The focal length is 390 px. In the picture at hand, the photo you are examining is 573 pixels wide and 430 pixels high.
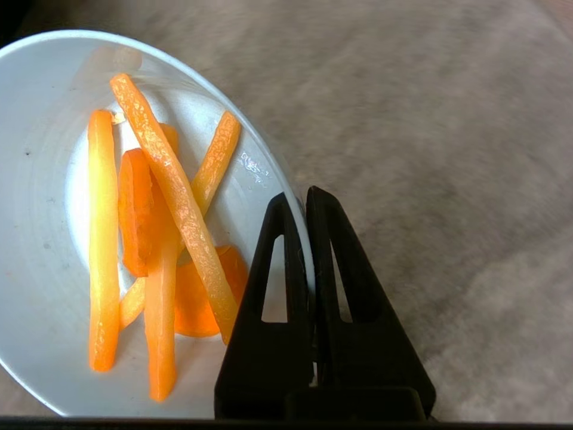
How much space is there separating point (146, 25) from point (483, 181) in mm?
704

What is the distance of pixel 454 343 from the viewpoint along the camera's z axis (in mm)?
720

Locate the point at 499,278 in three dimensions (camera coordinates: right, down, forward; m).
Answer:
(0.378, 0.114, 0.695)

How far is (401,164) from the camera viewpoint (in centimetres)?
69.6

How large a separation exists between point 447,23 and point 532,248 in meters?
0.415

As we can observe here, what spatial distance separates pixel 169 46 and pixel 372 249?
0.554m

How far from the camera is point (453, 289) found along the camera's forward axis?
707 millimetres

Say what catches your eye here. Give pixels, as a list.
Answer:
- scraps (156,238)

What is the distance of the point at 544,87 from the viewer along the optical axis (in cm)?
65.1

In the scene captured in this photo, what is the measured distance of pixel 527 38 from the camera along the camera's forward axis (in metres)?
0.645

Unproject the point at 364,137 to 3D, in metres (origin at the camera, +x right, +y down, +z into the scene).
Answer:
(0.139, -0.141, 0.701)

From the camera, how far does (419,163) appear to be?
69.1 centimetres

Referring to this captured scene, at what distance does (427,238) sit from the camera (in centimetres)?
70.3

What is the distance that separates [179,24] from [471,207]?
64.4 centimetres

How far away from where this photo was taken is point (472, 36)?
0.658 m
